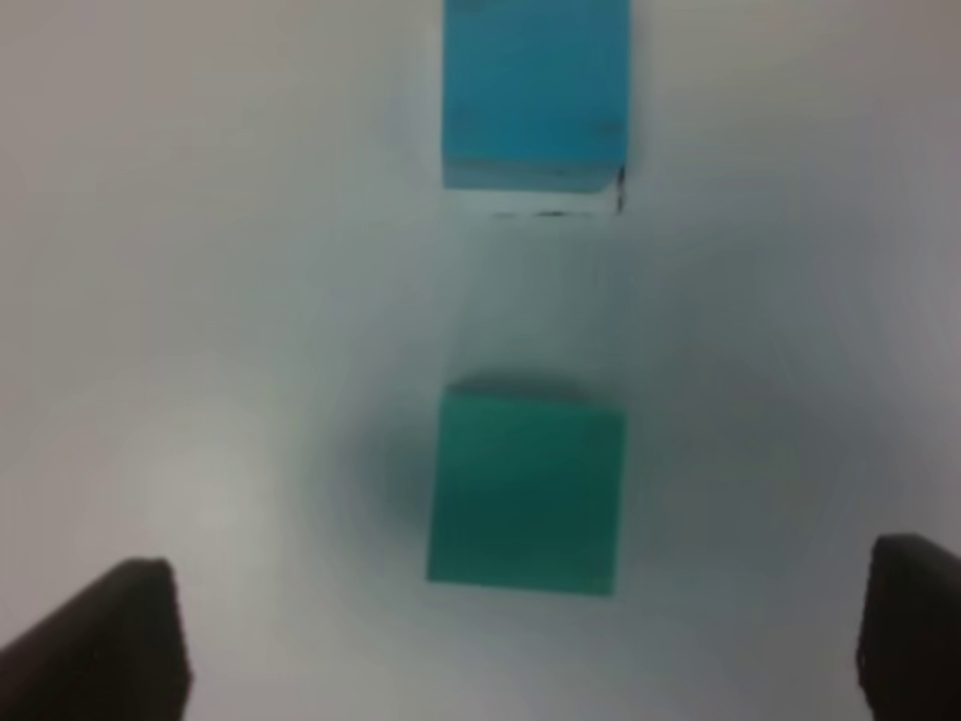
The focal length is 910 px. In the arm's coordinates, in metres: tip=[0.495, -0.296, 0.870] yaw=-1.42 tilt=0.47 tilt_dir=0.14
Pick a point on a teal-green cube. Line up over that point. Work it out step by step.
Teal-green cube: pixel (526, 493)
Spot straight below the gripper: (481, 526)
Offset right in the picture ≈ 0.009 m
Offset up in the picture ≈ 0.008 m
Picture right, in the arm's axes = (cos(yaw), sin(yaw)) = (cos(-1.42), sin(-1.42)) = (0.150, -0.989)
Picture up, in the arm's axes = (-sin(yaw), cos(yaw)) = (0.989, 0.150)
Move = offset right × picture right + offset up × picture up = 0.009 × (0.150, -0.989) + 0.008 × (0.989, 0.150) = (0.009, -0.008) m
Goal = tip + move = (0.495, -0.296) + (0.009, -0.008) = (0.504, -0.304) m
Length of the move = √(0.009² + (-0.008)²) = 0.012 m
Lined up already (within 0.02 m)? 0.012 < 0.02, so yes
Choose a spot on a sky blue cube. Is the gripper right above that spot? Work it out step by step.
Sky blue cube: pixel (536, 90)
Spot straight below the gripper: (481, 526)
Offset right in the picture ≈ 0.011 m
Offset up in the picture ≈ 0.093 m
Picture right, in the arm's axes = (cos(yaw), sin(yaw)) = (cos(-1.42), sin(-1.42)) = (0.150, -0.989)
Picture up, in the arm's axes = (-sin(yaw), cos(yaw)) = (0.989, 0.150)
Move = offset right × picture right + offset up × picture up = 0.011 × (0.150, -0.989) + 0.093 × (0.989, 0.150) = (0.094, 0.003) m
Goal = tip + move = (0.495, -0.296) + (0.094, 0.003) = (0.589, -0.293) m
Length of the move = √(0.094² + 0.003²) = 0.094 m
Lined up (within 0.02 m)? 0.094 ≥ 0.02, so no
